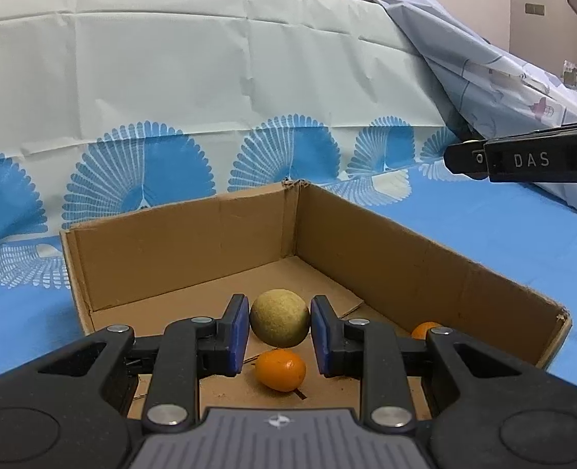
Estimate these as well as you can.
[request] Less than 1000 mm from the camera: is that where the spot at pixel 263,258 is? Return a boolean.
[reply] True
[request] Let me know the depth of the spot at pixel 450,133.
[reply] 1051 mm.
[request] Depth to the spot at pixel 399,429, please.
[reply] 59 mm.
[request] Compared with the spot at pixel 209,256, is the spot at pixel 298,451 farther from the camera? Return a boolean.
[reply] False
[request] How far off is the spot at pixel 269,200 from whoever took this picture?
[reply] 444 mm.
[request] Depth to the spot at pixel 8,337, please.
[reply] 341 mm.
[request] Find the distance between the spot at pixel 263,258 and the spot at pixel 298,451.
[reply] 423 mm.
